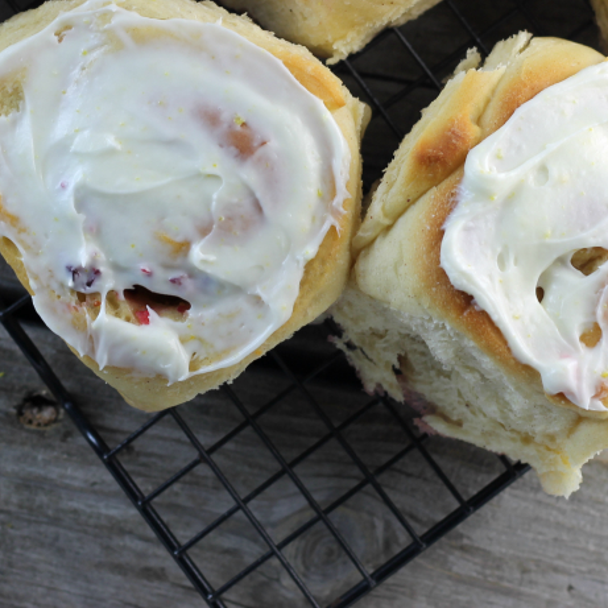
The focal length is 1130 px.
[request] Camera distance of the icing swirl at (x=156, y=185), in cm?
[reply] Around 22.6cm.
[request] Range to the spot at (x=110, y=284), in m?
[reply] Around 0.229m.
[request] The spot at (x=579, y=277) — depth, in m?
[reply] Around 0.229m.
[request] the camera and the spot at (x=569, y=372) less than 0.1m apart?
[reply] No.
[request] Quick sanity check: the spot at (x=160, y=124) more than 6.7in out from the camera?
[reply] Yes.
